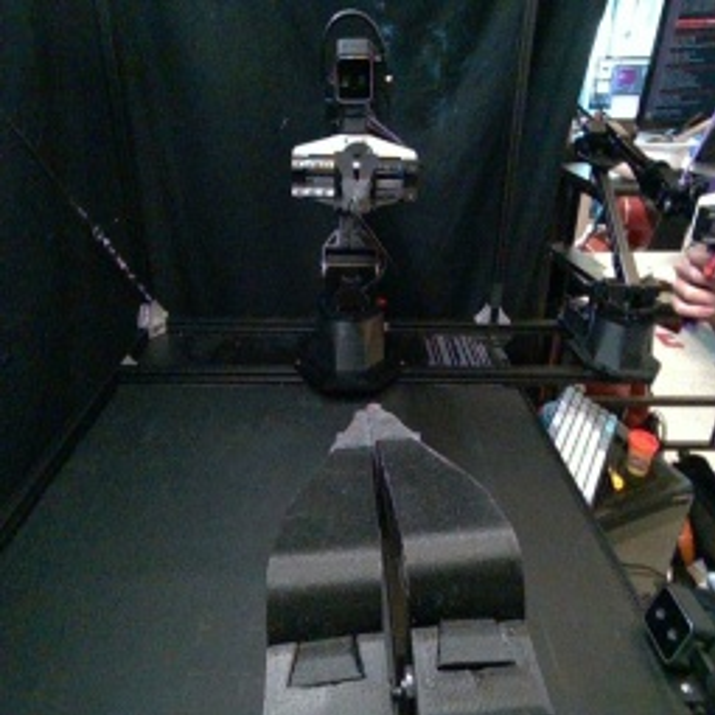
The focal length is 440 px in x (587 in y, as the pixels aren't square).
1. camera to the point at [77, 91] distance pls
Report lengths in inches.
It's about 29.0in away.
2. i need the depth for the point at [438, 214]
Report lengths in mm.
Depth: 948mm.
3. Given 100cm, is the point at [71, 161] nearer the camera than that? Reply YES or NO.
YES
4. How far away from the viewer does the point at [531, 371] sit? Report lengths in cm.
Roughly 84.2cm.
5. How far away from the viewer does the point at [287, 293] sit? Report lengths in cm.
The camera is 102.1cm from the point at [287, 293].
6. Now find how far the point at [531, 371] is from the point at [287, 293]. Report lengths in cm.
~54.4cm
